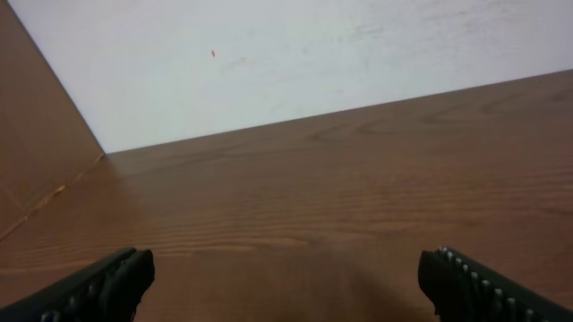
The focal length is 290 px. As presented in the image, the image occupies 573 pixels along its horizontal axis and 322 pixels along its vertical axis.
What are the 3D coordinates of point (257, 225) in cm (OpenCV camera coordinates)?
(-4.0, 8.2, 37.0)

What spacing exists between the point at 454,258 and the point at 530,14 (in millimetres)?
622

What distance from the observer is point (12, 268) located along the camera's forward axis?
0.42 meters

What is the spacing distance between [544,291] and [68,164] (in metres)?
0.81

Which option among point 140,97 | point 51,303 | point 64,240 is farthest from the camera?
point 140,97

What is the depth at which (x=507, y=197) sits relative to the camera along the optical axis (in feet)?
1.04

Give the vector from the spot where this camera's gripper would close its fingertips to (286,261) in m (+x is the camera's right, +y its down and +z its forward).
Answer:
(-0.001, 0.074, 0.216)

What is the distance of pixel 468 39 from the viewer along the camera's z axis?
1.721 ft

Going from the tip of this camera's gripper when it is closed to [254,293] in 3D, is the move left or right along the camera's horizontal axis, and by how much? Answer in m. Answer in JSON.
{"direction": "left", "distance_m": 0.033}

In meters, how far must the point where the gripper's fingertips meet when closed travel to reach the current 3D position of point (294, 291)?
0.20

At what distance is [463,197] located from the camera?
0.33 meters

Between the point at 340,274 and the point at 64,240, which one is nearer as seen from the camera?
the point at 340,274

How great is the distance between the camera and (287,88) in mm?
600

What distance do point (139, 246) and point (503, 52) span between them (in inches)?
27.20

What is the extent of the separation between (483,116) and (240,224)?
16.46 inches

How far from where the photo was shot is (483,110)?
0.48 m

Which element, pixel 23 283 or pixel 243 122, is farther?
pixel 243 122

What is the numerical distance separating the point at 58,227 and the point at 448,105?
714 mm

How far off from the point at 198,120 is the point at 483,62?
1.933 feet

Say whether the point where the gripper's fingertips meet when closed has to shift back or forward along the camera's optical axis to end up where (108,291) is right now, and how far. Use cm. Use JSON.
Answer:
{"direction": "back", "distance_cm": 1.8}

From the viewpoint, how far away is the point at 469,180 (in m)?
0.35

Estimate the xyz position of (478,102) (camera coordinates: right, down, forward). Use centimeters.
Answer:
(33.5, -10.4, 51.0)

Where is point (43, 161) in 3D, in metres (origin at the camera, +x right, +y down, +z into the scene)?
(-0.501, 0.000, 0.587)

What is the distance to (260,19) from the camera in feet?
1.77

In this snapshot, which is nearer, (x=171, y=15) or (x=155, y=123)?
(x=171, y=15)

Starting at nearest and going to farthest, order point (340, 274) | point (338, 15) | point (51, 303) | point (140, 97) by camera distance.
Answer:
point (51, 303) < point (340, 274) < point (338, 15) < point (140, 97)

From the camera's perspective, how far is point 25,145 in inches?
22.07
